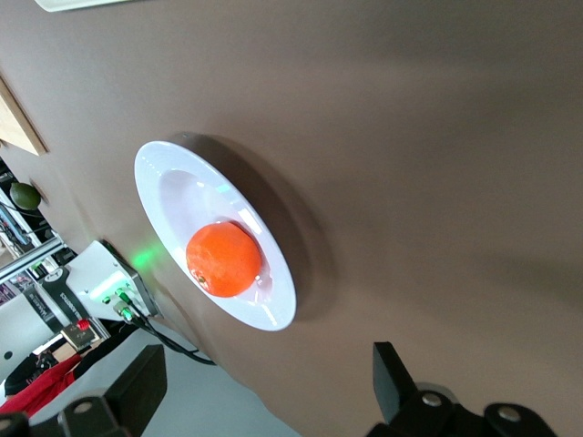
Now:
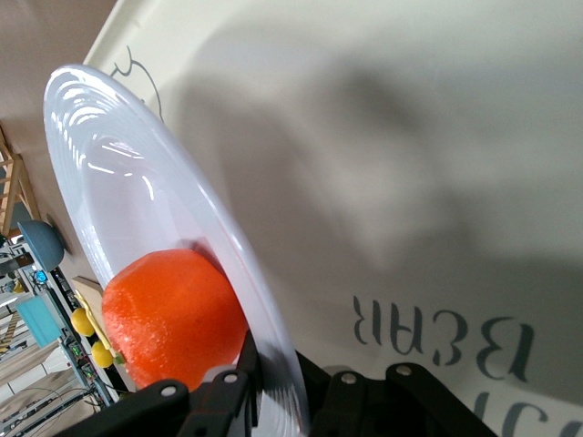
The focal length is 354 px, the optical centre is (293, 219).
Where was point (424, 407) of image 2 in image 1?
on the gripper
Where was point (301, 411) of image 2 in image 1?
on the gripper
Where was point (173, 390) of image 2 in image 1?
on the gripper
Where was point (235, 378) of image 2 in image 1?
on the gripper
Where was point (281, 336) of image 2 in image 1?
moved
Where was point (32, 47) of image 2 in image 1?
out of view
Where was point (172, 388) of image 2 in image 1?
on the gripper
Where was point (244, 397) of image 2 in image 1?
on the gripper
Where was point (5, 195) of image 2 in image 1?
out of view
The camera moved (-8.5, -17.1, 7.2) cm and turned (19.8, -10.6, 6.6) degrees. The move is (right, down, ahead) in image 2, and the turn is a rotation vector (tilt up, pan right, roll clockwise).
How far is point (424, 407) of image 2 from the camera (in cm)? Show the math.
In image 1: it moves with the camera, so can't triangulate
Depth ≈ 9.5 cm
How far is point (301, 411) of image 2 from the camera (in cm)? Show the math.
In image 1: it moves with the camera, so can't triangulate
Depth ≈ 9.3 cm
